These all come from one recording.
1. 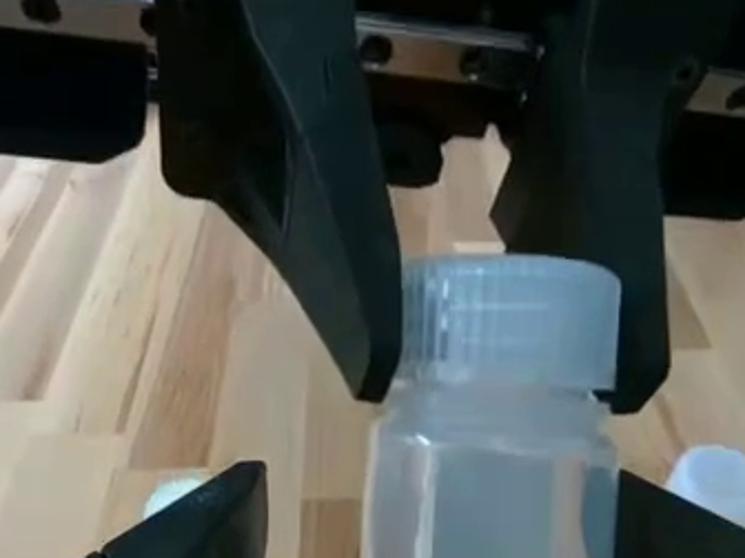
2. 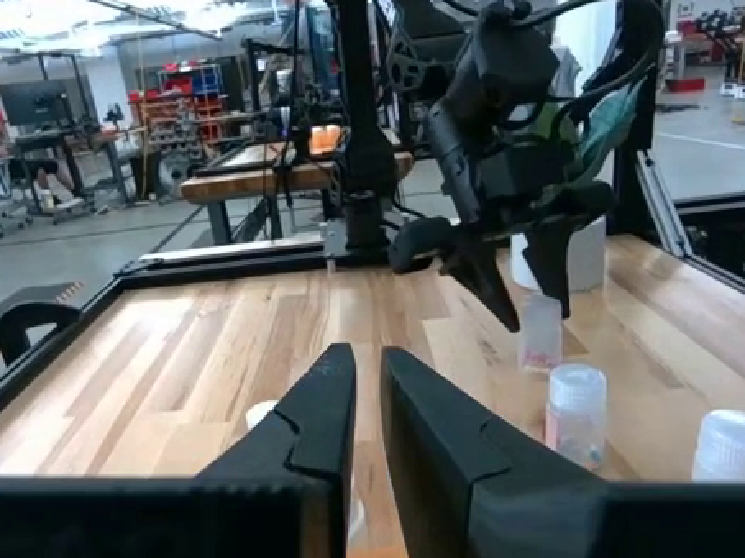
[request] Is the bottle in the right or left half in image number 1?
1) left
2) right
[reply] 2) right
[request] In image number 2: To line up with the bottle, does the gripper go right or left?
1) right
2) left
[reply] 1) right
